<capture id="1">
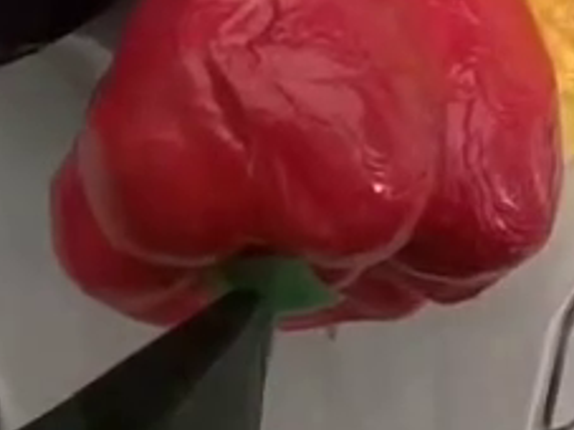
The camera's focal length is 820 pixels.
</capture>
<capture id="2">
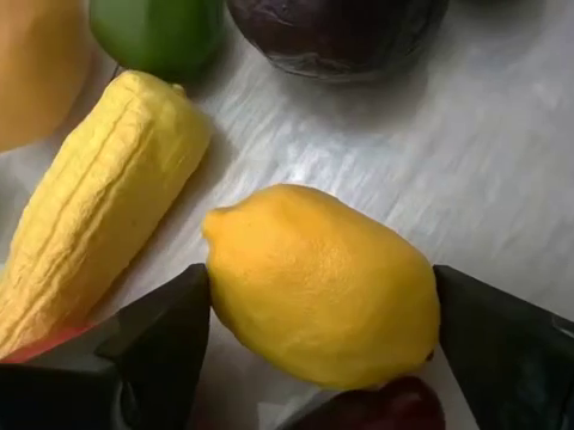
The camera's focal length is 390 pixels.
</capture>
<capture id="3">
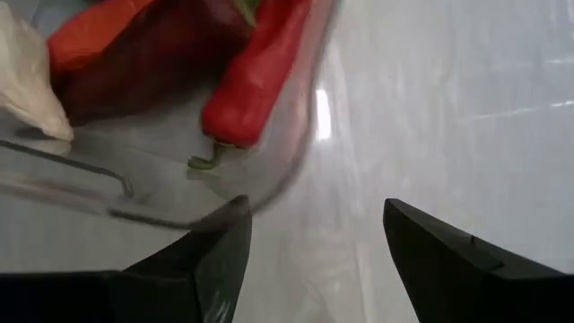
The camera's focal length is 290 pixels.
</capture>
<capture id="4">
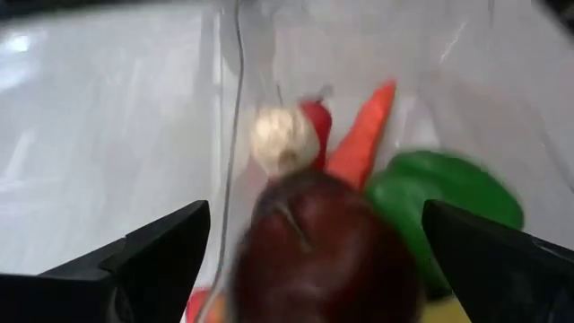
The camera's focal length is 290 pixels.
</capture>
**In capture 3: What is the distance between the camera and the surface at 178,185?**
18.0 cm

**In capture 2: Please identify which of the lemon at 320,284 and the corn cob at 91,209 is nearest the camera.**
the lemon

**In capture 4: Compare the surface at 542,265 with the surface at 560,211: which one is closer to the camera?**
the surface at 542,265

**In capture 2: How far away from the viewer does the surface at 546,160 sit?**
12.9 cm

